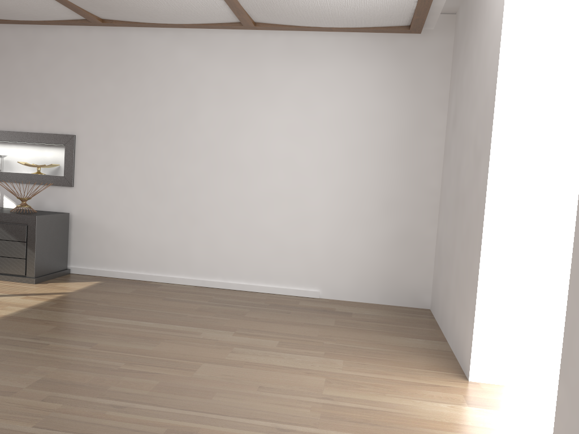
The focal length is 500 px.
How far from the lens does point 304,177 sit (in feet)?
15.1

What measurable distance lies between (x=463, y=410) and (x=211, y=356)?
140cm

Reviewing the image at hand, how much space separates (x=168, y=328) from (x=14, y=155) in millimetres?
3146

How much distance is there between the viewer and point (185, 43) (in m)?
4.70

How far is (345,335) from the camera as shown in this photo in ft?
11.6

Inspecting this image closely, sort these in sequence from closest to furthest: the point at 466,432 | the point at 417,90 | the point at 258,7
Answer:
the point at 466,432 → the point at 258,7 → the point at 417,90

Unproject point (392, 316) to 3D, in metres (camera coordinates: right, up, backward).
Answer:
(0.86, -0.83, -4.17)

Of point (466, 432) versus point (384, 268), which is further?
point (384, 268)

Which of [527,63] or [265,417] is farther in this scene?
[527,63]

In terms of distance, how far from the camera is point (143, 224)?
16.0ft

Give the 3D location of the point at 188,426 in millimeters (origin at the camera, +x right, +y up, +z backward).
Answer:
(-425, -878, -2101)

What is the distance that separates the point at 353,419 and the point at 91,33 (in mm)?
4312

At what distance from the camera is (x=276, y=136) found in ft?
15.2

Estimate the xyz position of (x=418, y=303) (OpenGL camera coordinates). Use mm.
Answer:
(1159, -782, -4519)

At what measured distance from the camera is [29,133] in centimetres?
497

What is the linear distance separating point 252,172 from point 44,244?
2.00 meters

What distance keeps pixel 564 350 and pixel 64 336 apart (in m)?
2.75

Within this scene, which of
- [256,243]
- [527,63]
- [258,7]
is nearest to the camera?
[527,63]

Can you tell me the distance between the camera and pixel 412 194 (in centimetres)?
447

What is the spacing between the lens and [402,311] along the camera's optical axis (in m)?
4.35

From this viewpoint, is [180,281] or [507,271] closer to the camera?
[507,271]

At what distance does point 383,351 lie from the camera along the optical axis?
127 inches

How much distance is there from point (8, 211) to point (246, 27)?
2.74m
